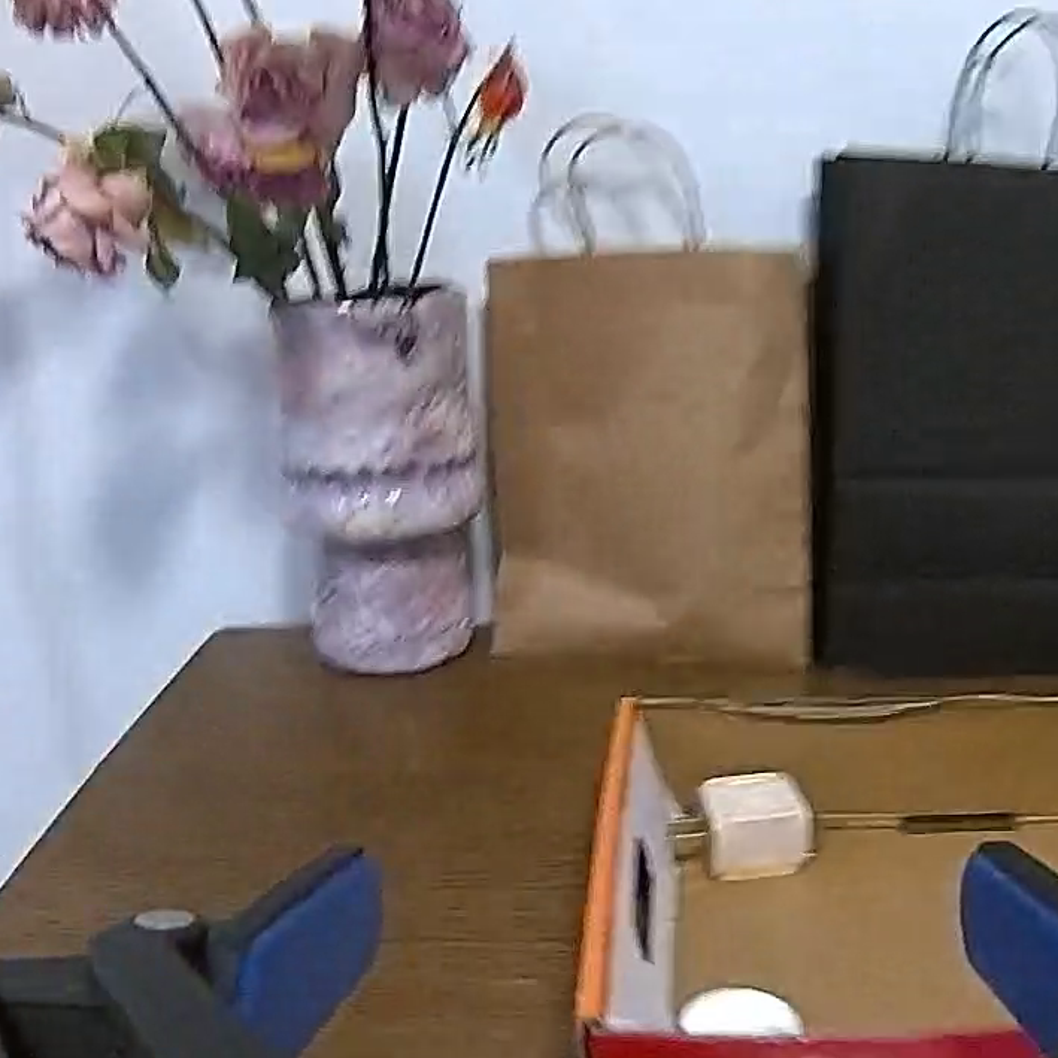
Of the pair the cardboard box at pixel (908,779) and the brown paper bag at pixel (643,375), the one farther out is the brown paper bag.
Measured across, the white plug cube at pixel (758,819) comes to 4.7 cm.
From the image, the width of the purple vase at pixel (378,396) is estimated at 12.1 cm.
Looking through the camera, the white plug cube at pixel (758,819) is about 48.0 cm away.
